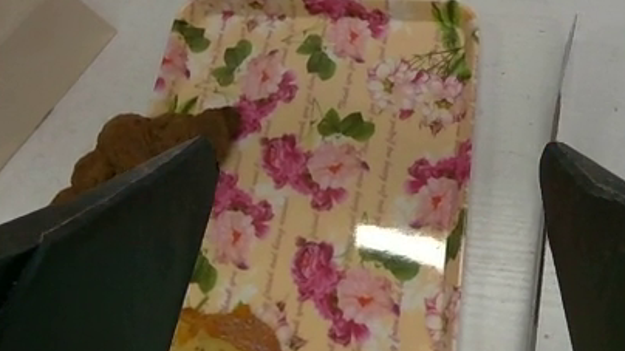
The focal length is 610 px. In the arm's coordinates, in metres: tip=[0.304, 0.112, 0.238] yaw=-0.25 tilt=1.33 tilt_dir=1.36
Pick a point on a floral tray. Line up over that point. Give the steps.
Floral tray: at (336, 228)
Spot straight below the gripper: (448, 280)
Offset right in the picture ≈ -0.067 m
Offset up in the picture ≈ 0.031 m
Picture right, in the arm's axes = (cos(yaw), sin(yaw)) = (cos(-0.25), sin(-0.25)) = (0.969, -0.247)
Picture up, in the arm's axes = (-sin(yaw), cos(yaw)) = (0.247, 0.969)
Move = offset right × picture right + offset up × picture up = -0.067 × (0.969, -0.247) + 0.031 × (0.247, 0.969) = (-0.057, 0.047) m
Target = tip + move = (0.304, 0.112) + (-0.057, 0.047) = (0.247, 0.159) m
Distance to move = √((-0.057)² + 0.047²) = 0.074 m
Lined up already (within 0.02 m)? 0.074 ≥ 0.02, so no
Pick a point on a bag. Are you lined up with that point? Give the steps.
Bag: at (0, 37)
Spot straight below the gripper: (448, 280)
Offset right in the picture ≈ -0.266 m
Offset up in the picture ≈ 0.134 m
Picture right, in the arm's axes = (cos(yaw), sin(yaw)) = (cos(-0.25), sin(-0.25)) = (0.969, -0.247)
Picture up, in the arm's axes = (-sin(yaw), cos(yaw)) = (0.247, 0.969)
Move = offset right × picture right + offset up × picture up = -0.266 × (0.969, -0.247) + 0.134 × (0.247, 0.969) = (-0.225, 0.196) m
Target = tip + move = (0.304, 0.112) + (-0.225, 0.196) = (0.079, 0.308) m
Distance to move = √((-0.225)² + 0.196²) = 0.298 m
Lined up (within 0.02 m)? 0.298 ≥ 0.02, so no
